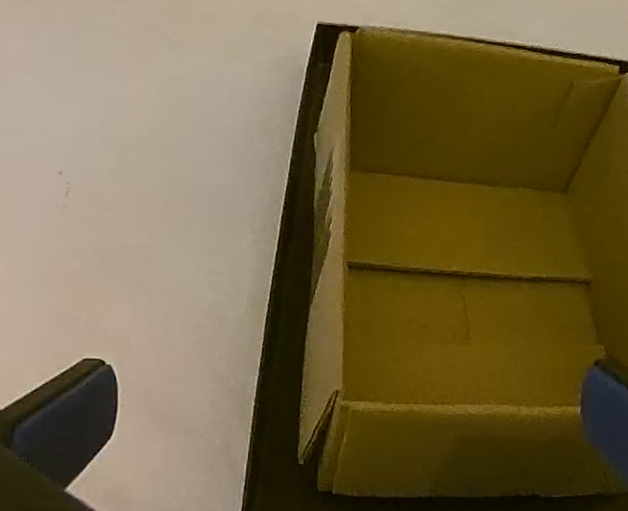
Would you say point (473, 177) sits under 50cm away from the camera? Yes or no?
Yes
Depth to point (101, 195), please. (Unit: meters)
Approx. 0.40m
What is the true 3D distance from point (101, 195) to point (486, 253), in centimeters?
Approx. 22cm
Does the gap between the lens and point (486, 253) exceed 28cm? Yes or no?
Yes
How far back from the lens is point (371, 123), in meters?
Approx. 0.37m
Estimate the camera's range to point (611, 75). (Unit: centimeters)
Approx. 34cm
